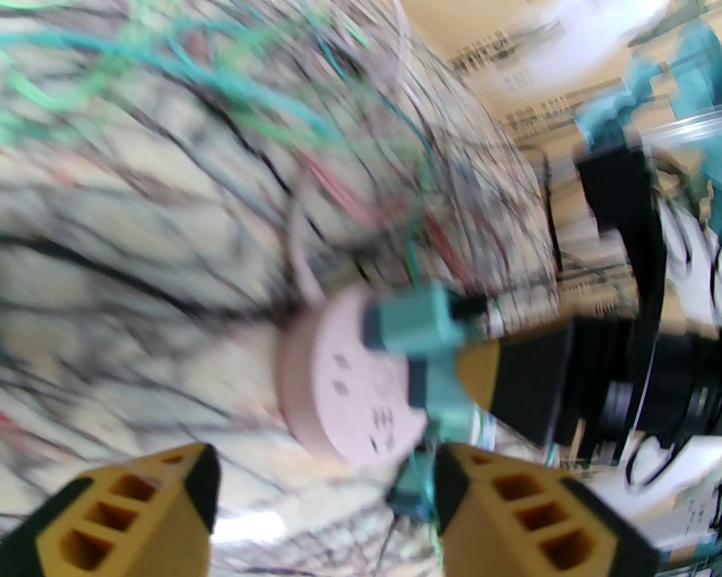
- claw tip to the pink socket distance: 8.0 cm.
